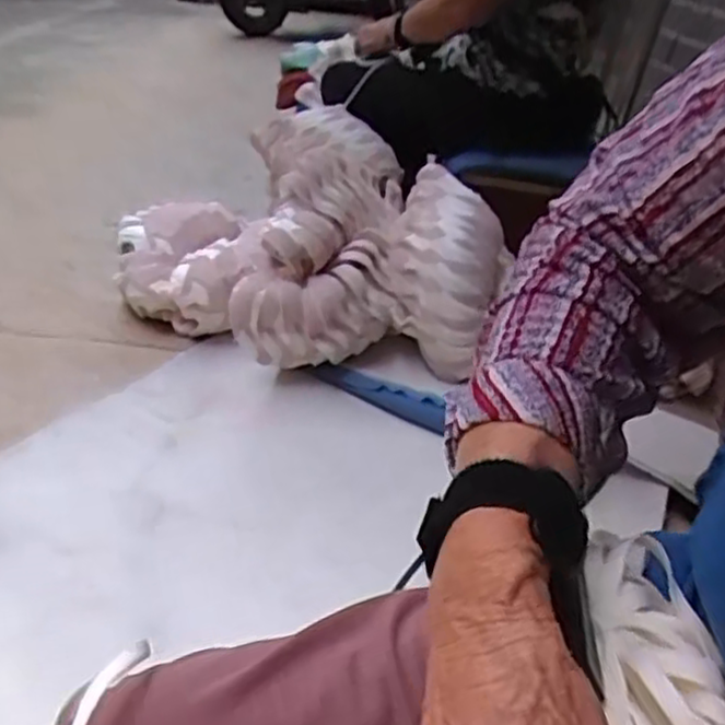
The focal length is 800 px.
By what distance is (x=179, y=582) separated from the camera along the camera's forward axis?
889 millimetres

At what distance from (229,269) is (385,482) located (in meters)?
0.528

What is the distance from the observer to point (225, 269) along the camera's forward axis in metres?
1.388

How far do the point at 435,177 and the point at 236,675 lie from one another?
1217 mm

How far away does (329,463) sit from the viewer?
3.624ft

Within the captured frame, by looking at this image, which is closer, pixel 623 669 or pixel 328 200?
pixel 623 669

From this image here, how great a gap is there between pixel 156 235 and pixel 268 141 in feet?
1.207

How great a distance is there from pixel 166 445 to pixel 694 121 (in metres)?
0.898

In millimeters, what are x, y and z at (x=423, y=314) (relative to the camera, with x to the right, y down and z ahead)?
(101, -80, 1322)

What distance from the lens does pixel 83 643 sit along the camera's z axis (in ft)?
2.626

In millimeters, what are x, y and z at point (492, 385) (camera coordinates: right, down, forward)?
(52, 9, 324)

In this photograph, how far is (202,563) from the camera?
0.915m

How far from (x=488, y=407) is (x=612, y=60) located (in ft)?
8.890

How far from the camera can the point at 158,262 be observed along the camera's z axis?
55.60 inches

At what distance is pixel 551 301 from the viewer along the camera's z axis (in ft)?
1.119

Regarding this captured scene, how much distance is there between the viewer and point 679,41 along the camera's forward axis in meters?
1.944

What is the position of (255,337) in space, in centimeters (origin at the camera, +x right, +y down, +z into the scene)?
(-17.3, -4.0, 127.4)

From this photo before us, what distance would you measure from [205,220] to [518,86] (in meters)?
0.671

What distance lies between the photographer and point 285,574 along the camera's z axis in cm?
92.7

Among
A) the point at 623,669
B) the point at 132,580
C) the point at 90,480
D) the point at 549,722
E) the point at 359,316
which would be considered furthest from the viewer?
the point at 359,316

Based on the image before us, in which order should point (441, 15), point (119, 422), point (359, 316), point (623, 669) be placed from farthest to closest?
point (441, 15) > point (359, 316) > point (119, 422) > point (623, 669)

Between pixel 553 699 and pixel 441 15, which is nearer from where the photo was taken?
pixel 553 699

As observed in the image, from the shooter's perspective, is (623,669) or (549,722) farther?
(623,669)
